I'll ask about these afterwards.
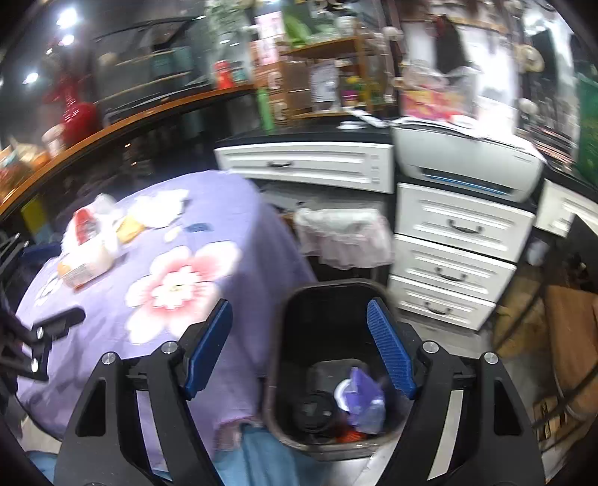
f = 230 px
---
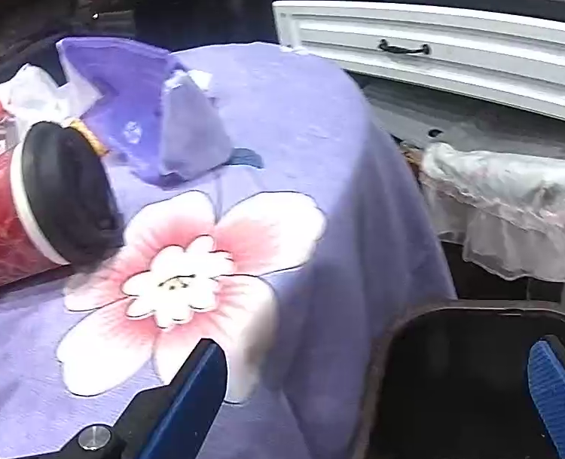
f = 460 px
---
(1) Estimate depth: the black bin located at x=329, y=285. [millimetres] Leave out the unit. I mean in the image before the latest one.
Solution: 424
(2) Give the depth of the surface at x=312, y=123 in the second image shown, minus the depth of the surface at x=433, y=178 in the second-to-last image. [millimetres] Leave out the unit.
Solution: -149
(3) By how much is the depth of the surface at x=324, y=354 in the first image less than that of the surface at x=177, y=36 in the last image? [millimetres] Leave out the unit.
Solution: 1100
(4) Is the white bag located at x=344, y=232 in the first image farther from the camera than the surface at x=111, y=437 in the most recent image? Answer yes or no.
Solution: Yes.
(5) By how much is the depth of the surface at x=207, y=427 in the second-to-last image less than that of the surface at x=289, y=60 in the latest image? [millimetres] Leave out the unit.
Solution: 340
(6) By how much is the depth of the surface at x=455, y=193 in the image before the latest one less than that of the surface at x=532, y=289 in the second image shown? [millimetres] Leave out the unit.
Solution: 247
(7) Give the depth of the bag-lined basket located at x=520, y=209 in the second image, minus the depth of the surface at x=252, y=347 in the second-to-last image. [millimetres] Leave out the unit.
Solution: 388
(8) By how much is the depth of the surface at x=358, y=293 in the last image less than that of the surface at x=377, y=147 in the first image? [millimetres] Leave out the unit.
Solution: 277
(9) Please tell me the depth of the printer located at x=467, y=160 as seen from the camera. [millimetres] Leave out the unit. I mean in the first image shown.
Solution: 408
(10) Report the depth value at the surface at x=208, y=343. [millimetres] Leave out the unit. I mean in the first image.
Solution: 85
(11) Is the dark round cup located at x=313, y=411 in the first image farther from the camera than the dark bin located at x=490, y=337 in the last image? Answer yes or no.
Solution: No.
